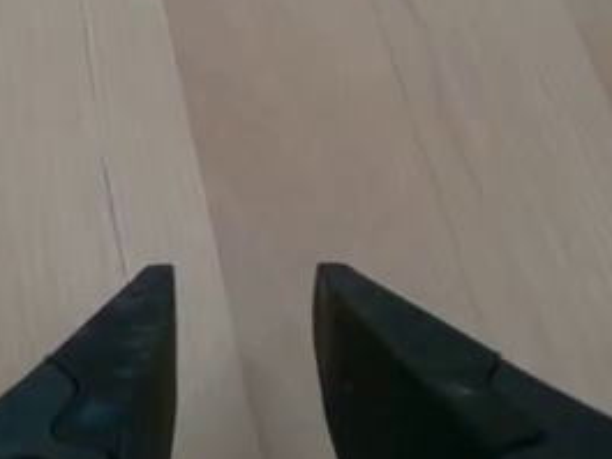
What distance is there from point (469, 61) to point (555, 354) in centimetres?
6.5

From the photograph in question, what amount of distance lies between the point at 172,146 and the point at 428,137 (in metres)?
0.06

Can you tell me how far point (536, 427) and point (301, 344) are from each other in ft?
0.25

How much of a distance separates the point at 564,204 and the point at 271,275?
0.07 metres

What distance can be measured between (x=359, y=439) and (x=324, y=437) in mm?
48

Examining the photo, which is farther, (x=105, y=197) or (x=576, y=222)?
(x=576, y=222)

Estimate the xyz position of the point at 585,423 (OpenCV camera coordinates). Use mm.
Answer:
(23, 16, 69)

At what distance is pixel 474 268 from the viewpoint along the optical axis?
157 millimetres

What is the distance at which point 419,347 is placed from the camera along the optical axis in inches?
3.22

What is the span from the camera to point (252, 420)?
13.4 cm

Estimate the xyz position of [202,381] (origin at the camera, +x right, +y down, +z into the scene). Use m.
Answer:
(-0.019, 0.027, 0.134)

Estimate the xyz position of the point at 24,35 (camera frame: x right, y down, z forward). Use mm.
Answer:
(-58, -40, 147)

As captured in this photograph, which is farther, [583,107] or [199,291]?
[583,107]

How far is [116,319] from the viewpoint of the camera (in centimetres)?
8.5

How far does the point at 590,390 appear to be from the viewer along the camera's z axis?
0.507 feet

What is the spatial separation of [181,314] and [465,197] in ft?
0.21

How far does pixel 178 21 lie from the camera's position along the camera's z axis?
0.16m

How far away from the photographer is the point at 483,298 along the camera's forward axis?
0.509 feet

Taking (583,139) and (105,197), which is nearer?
(105,197)

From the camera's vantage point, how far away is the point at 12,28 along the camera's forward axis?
14.7 cm

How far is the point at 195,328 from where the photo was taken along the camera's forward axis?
0.14 metres
